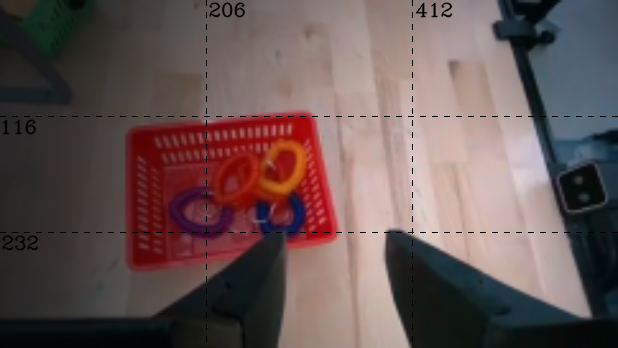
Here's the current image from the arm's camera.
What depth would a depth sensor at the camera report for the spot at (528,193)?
37.4cm.
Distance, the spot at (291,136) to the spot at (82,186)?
19.2cm.
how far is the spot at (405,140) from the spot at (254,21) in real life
21.8cm.
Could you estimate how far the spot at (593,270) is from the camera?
35.0cm.
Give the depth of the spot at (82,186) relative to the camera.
31.1cm.
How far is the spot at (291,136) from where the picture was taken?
32.0cm.
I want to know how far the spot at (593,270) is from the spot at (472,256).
12.8cm.
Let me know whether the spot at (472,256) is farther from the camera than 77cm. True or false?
False.
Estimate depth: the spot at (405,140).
37.6cm.
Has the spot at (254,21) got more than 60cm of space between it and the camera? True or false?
False.
